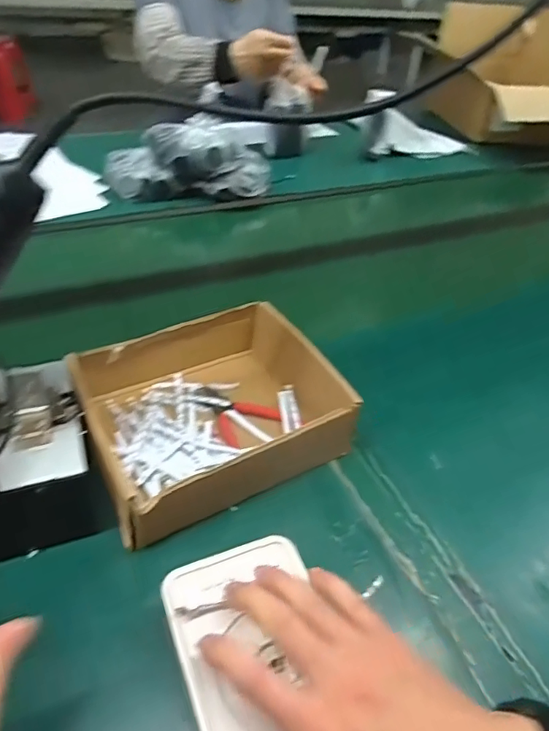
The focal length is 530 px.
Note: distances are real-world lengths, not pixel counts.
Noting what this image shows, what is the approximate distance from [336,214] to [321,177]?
0.503ft

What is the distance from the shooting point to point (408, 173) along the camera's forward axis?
3.955ft

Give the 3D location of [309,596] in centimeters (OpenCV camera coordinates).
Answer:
(2.1, 14.1, 32.2)

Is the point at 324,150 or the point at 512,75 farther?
the point at 512,75

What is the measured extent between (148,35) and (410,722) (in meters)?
1.23

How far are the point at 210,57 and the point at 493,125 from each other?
0.66 metres

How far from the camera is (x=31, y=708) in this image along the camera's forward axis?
1.210 ft

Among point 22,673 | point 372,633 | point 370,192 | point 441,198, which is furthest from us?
point 441,198

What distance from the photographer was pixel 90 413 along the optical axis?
0.42 meters

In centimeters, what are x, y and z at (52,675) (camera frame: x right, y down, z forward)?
(-16.3, 22.7, 38.7)

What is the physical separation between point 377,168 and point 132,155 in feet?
1.83

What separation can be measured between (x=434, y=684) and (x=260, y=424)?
278mm

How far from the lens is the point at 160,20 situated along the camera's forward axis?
107.5cm

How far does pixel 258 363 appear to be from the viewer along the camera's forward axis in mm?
571

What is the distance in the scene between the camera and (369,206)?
3.712ft

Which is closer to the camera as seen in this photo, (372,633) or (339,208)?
(372,633)

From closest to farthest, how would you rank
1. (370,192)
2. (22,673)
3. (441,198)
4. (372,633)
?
(372,633)
(22,673)
(370,192)
(441,198)

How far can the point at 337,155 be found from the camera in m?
1.22

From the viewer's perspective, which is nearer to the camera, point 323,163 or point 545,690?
point 545,690

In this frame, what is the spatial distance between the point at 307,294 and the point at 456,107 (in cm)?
80.0

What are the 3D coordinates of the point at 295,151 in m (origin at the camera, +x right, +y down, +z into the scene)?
(0.043, -0.445, 1.098)

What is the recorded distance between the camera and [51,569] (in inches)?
16.24

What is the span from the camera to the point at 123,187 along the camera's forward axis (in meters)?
0.90
